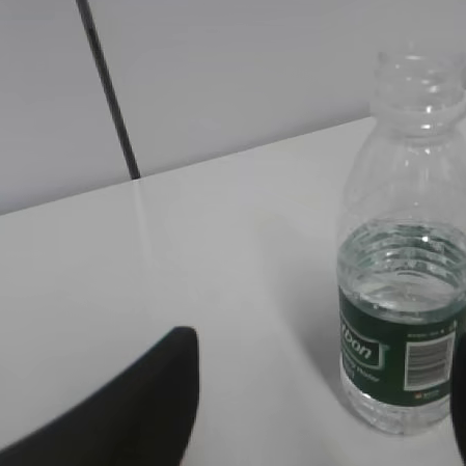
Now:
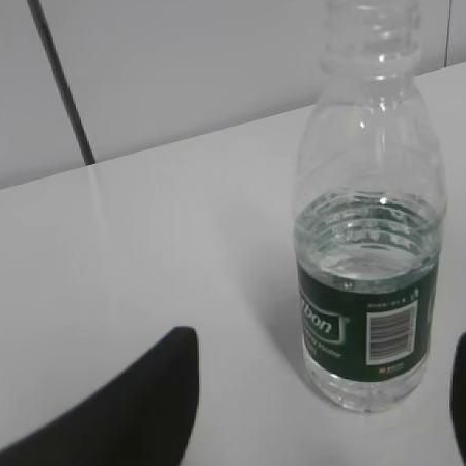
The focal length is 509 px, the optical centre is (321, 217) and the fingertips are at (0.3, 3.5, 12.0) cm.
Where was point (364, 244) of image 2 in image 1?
[401, 272]
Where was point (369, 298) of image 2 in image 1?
[409, 328]
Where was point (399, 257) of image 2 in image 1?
[437, 288]
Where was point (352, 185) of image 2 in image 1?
[393, 216]
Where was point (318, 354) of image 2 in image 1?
[355, 376]
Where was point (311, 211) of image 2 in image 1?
[353, 239]
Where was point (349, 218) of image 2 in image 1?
[388, 247]
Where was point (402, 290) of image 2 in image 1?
[441, 321]
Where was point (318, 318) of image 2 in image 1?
[358, 343]
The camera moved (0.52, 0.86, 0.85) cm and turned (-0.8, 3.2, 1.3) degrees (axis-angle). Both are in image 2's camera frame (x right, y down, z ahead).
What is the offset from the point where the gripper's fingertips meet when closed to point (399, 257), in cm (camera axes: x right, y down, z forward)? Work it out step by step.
In image 1: (437, 288)
Lens distortion: small
With the camera's turn undone = (437, 288) rotated by (0.8, -3.2, -1.3) degrees = (409, 278)
Shift in y = 278 - 257 = 21 px
Pixels from centre = 278 - 217 = 61 px
Depth = (focal length * move down - pixels from centre * move ahead) / shift = (509 * 0.86 - 61 * 0.85) / 21 = (437.74 - 51.85) / 21 = 385.89 / 21 = 18.4 cm
Right of the camera = (x - centre x) * depth / focal length = (399 - 321) * 18.4 / 509 = 2.8 cm
Down from the camera = (y - centre y) * depth / focal length = (257 - 217) * 18.4 / 509 = 1.4 cm
Offset = (right, down, depth) - fingertips = (2.8, 1.4, 18.4) - (0.3, 3.5, 12.0) = (2.5, -2.1, 6.4) cm
Between the fingers? no
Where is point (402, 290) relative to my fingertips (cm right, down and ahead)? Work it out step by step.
In image 1: (441, 321)
Lens distortion: small
With the camera's turn undone = (441, 321) rotated by (0.8, -3.2, -1.3) degrees = (413, 310)
Shift in y = 310 - 290 = 20 px
Pixels from centre = 310 - 217 = 93 px
Depth = (focal length * move down - pixels from centre * move ahead) / shift = (509 * 0.86 - 93 * 0.85) / 20 = (437.74 - 79.05) / 20 = 358.69 / 20 = 17.9 cm
Right of the camera = (x - centre x) * depth / focal length = (402 - 321) * 17.9 / 509 = 2.8 cm
Down from the camera = (y - centre y) * depth / focal length = (290 - 217) * 17.9 / 509 = 2.6 cm
Offset = (right, down, depth) - fingertips = (2.8, 2.6, 17.9) - (0.3, 3.5, 12.0) = (2.5, -0.9, 5.9) cm
Between the fingers? no
